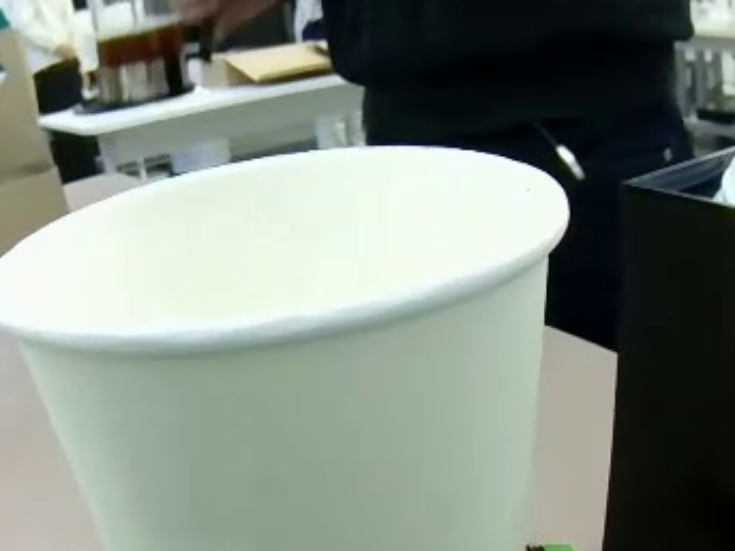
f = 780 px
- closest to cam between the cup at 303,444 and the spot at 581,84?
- The cup at 303,444.
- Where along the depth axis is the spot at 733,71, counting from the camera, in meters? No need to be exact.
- 4.90 m.
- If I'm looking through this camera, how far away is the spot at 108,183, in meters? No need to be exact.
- 1.00 m.
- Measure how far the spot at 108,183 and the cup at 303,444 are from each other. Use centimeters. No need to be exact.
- 99 cm.
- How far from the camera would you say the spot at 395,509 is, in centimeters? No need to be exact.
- 9 cm.
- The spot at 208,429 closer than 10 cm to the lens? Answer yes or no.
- Yes.
